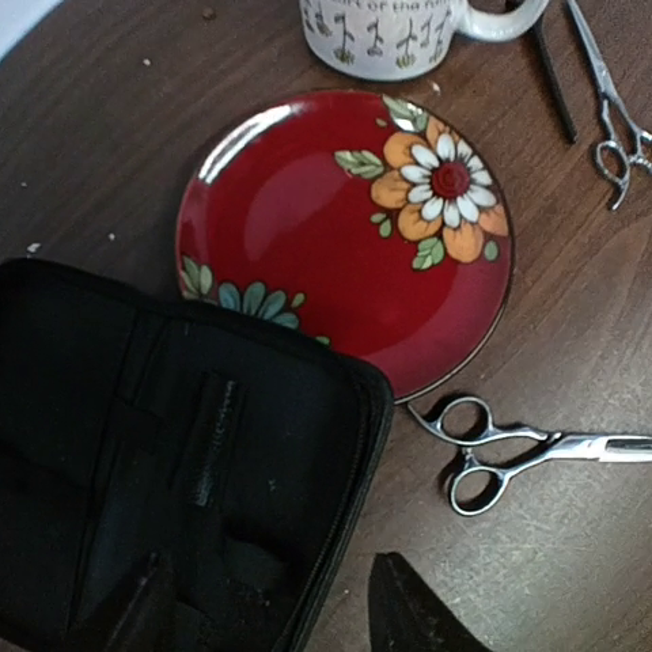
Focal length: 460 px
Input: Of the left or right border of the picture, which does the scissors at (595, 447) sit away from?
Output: left
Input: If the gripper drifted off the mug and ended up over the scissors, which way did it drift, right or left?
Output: right
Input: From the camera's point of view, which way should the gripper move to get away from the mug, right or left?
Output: left
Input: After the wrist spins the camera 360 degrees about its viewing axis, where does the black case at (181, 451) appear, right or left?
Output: left
